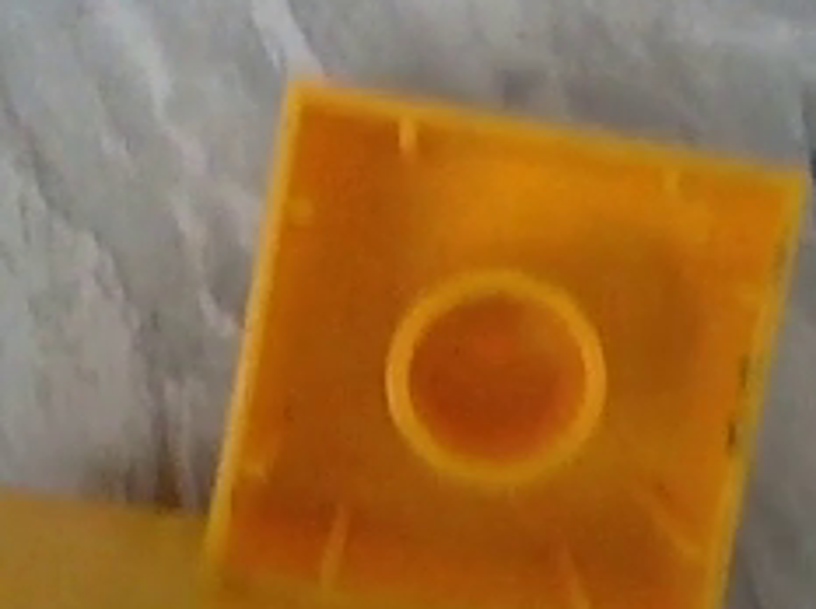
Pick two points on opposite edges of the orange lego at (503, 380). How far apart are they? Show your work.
Real size ≈ 3.3 cm
Opposite edges: (246, 334), (753, 426)
Apparent size = √((753 − 246)² + (426 − 334)²) = 515 px
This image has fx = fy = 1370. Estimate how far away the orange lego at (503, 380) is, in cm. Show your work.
Distance from the camera = focal length × real size / apparent size = 1370 × 3.3 / 515 = 8.8 cm
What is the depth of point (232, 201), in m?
0.10
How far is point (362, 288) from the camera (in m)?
0.09
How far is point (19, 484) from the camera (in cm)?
10.7
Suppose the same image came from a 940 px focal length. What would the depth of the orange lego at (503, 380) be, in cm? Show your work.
Distance from the camera = focal length × real size / apparent size = 940 × 3.3 / 515 = 6.0 cm
